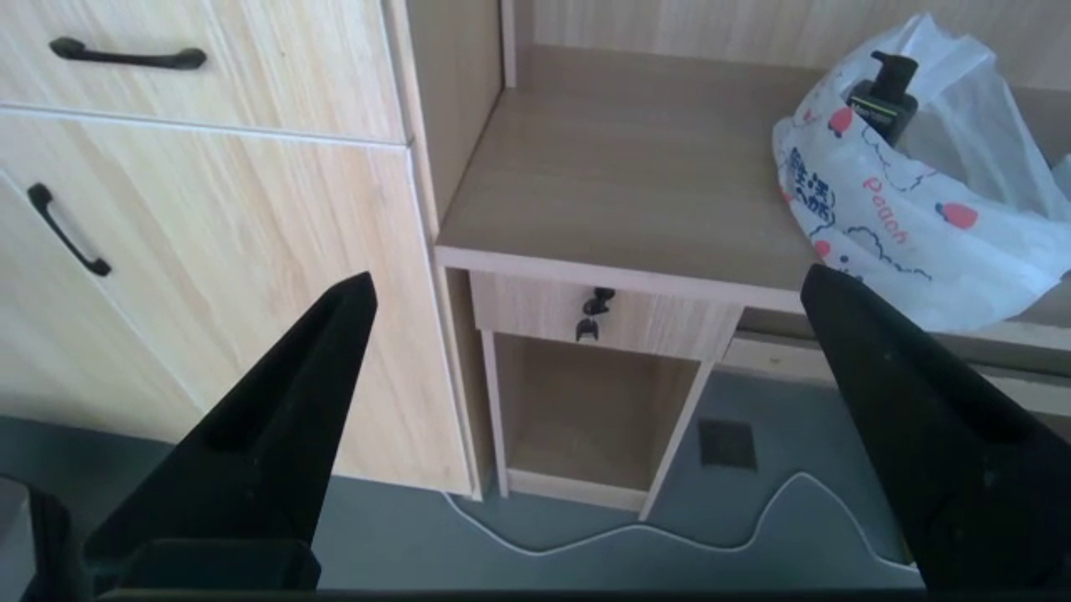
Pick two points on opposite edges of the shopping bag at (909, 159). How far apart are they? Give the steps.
Physical size ≈ 28.5 cm
Edges: (839, 64), (1021, 311)
Apparent size = √((1021 - 839)² + (311 - 64)²) = 307 px
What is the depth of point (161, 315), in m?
0.682
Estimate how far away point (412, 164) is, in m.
0.464
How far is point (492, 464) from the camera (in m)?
1.015
